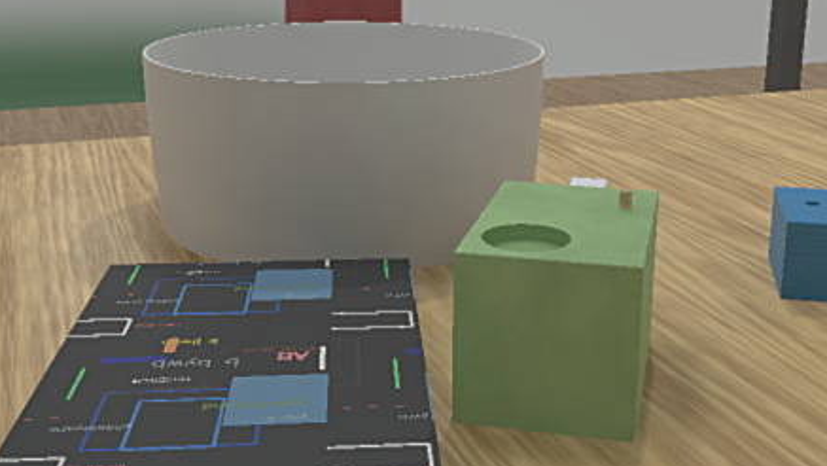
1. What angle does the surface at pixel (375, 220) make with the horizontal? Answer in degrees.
85
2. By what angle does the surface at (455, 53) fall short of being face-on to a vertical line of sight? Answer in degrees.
89
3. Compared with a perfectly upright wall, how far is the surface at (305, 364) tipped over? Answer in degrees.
90
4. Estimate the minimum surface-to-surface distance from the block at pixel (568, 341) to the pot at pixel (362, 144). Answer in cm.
8.3
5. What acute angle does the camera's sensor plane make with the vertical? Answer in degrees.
18
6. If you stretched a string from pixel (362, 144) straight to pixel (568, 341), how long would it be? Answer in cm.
20.4
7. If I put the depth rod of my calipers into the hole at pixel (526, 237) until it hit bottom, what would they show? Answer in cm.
0.7
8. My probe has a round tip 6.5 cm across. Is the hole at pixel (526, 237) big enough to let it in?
No.
